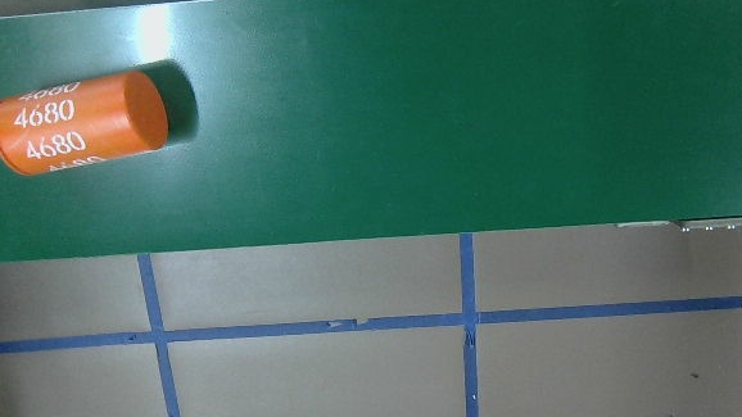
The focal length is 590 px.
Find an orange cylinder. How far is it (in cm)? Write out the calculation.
Pixel: (95, 119)
Opposite edges: (73, 82), (89, 163)
Span in pixels = sqrt((89 - 73)**2 + (163 - 82)**2) = 83 px
Actual span ~ 4.7 cm
Distance from the camera = focal length * actual span / span in pixels = 590 * 4.7 / 83 = 33.4 cm
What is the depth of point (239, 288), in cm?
45.9
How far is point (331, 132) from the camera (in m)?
0.36
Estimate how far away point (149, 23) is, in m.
0.35
